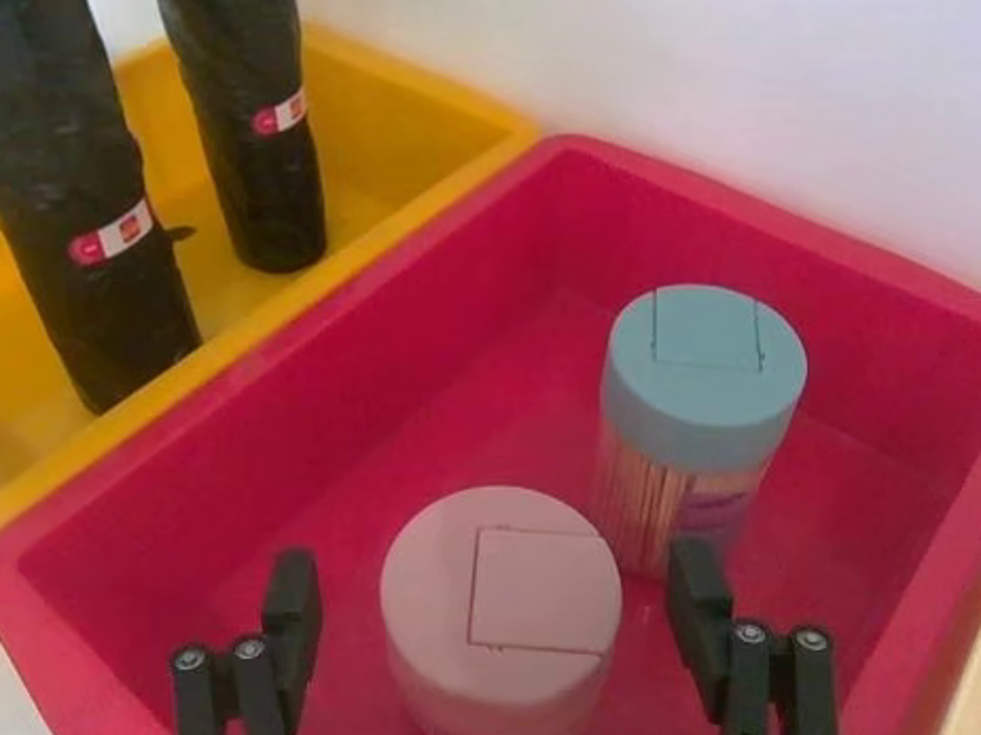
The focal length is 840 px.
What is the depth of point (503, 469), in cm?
28.2
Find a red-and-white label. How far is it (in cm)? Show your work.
Position in the image: (102, 244)
Endpoints: (72, 260), (151, 215)
Size in the image = √((151 − 72)² + (260 − 215)²) = 91 px
Actual size ≈ 2.7 cm
Depth = focal length × actual size / size in the image = 840 × 2.7 / 91 = 24.9 cm
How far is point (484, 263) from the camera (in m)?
0.285
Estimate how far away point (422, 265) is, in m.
0.259
